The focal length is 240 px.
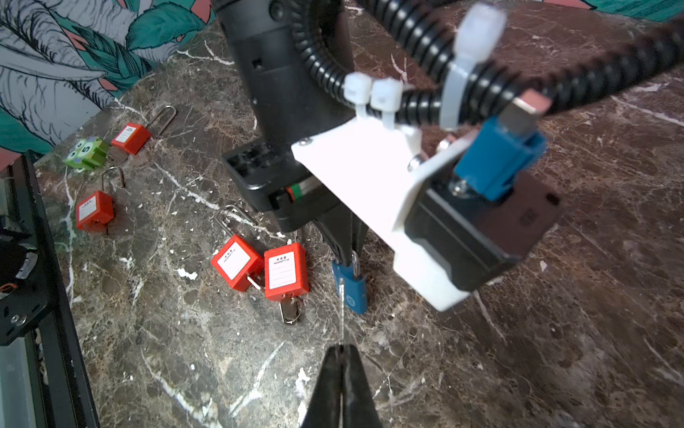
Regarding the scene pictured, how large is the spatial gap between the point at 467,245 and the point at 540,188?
0.091ft

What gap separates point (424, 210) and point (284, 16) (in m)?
0.085

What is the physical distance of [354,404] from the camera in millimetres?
62

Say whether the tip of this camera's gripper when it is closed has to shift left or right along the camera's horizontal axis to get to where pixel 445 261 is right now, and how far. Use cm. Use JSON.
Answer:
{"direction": "right", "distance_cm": 3.5}

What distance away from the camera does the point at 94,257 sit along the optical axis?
1.090ft

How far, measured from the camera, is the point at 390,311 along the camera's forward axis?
0.218 meters

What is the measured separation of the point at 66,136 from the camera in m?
0.528

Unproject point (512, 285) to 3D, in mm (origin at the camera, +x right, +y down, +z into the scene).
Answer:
(147, 52, 205)

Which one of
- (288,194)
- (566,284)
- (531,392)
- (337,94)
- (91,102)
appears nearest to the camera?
(337,94)

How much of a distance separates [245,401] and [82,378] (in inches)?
7.98

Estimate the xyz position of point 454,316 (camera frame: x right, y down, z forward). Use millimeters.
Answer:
(98, 77, 205)

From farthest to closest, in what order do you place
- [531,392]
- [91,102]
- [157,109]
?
[91,102], [157,109], [531,392]

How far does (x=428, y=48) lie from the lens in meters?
0.063

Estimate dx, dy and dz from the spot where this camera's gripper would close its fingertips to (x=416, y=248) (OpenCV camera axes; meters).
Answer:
(0.029, -0.041, -0.008)

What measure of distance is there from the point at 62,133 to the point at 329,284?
696 mm

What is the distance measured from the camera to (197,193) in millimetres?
337

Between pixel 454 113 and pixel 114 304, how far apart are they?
0.400m

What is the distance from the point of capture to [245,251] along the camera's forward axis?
25.5cm

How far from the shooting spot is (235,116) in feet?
1.278

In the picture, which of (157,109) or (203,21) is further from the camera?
(203,21)

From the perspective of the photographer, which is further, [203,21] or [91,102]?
[203,21]

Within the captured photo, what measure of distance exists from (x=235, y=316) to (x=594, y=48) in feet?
1.627

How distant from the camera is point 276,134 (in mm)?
116

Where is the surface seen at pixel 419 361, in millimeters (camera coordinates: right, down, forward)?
(66, 108, 198)

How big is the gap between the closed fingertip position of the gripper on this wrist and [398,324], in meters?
0.134

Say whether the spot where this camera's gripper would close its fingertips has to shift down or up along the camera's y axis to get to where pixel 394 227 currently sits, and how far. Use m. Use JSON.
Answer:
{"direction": "up", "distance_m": 0.048}

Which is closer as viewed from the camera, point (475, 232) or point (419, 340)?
point (475, 232)
